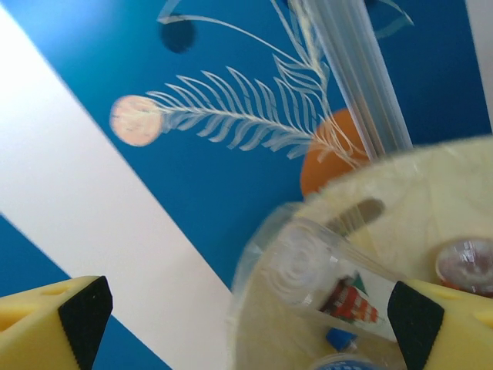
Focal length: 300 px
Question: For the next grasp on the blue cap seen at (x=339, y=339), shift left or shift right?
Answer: right

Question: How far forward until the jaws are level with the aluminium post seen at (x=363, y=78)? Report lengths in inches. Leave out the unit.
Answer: 11.5

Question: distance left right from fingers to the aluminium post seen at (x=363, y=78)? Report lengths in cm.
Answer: right: 13.0

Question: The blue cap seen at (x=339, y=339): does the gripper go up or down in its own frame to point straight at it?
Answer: down

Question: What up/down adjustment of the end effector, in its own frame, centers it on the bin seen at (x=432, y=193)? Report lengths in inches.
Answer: down: 2.0

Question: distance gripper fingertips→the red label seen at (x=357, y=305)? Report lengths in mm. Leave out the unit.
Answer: 141

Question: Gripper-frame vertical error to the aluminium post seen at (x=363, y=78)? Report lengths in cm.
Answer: up: 2.7

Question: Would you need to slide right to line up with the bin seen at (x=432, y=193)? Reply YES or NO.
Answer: YES

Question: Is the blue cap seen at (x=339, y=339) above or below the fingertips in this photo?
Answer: below

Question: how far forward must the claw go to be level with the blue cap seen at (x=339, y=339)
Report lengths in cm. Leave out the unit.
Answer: 10.8

